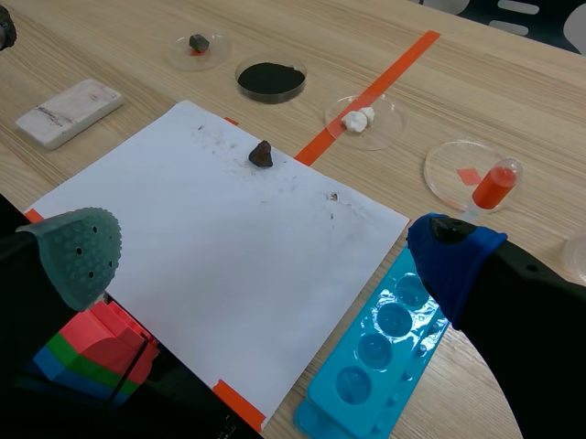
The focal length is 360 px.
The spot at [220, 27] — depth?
I'd say 52.1 cm.
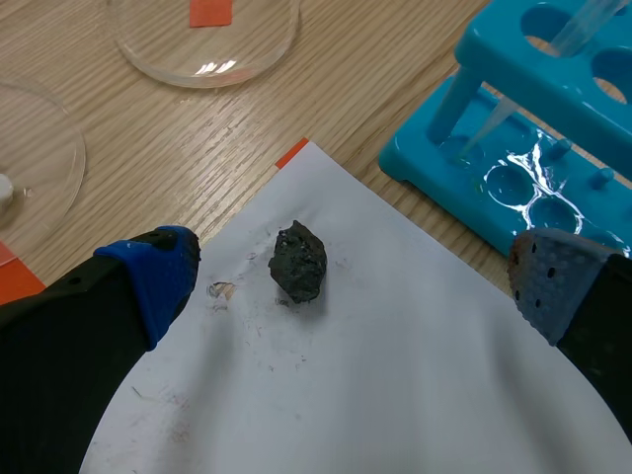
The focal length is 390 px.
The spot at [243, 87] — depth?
I'd say 17.9 cm.
